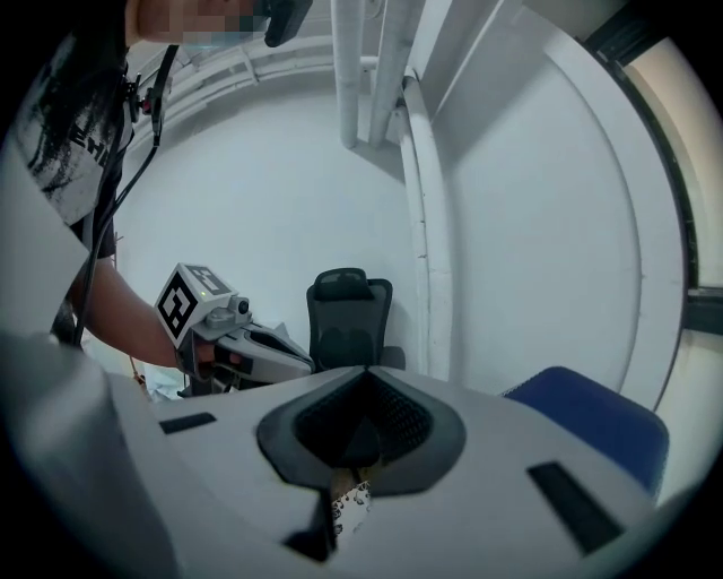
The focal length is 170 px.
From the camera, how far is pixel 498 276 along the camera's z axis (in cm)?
54.0

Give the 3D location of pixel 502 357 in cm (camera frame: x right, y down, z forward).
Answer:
(53.4, 27.3, 52.3)

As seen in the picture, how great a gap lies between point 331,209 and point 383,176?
0.444 m

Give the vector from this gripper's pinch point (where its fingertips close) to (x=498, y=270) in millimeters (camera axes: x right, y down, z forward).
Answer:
(509, -113, 429)

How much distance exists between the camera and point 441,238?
0.584m

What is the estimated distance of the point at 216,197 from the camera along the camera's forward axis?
104.5 centimetres

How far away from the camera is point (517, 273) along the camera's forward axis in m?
0.448

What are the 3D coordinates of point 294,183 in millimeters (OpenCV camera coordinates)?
(-497, -743, 1071)

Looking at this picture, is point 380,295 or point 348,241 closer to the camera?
point 380,295

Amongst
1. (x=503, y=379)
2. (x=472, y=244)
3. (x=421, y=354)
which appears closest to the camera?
(x=503, y=379)

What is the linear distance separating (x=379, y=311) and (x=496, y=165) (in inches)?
33.05

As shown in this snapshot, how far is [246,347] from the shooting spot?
0.154 metres

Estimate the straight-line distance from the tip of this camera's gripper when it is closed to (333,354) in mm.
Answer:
916

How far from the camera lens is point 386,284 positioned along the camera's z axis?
0.936 metres

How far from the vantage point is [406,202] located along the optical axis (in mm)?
1114

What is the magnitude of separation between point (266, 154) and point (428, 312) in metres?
1.603

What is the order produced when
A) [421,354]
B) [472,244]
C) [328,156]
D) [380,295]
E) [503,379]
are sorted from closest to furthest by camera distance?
[503,379]
[472,244]
[421,354]
[380,295]
[328,156]

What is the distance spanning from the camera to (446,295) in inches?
23.66

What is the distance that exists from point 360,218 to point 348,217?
0.085 meters

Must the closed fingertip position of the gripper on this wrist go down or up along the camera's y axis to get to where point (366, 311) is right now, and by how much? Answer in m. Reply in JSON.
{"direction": "down", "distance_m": 0.082}

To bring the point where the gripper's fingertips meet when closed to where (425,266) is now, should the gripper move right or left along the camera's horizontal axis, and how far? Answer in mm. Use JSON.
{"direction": "right", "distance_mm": 275}

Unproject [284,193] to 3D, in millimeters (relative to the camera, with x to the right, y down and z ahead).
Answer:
(-568, -668, 1073)

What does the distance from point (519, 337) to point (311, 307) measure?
102.0 cm

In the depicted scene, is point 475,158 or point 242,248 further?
point 242,248

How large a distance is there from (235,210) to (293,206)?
1.595ft

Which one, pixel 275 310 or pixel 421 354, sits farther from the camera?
pixel 275 310

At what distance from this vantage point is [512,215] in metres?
0.436
